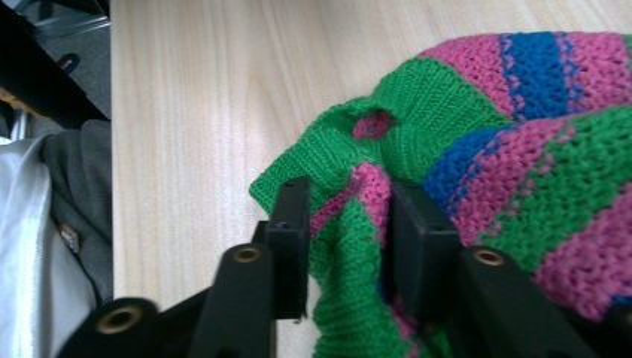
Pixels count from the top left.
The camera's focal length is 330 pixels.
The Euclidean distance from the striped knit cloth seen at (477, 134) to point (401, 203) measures three centimetres.
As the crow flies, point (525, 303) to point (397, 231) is three centimetres.
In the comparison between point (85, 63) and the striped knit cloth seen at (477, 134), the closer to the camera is the striped knit cloth seen at (477, 134).
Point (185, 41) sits sixteen centimetres from the camera.
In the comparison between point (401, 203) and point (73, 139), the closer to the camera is point (401, 203).
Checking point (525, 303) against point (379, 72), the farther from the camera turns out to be point (379, 72).
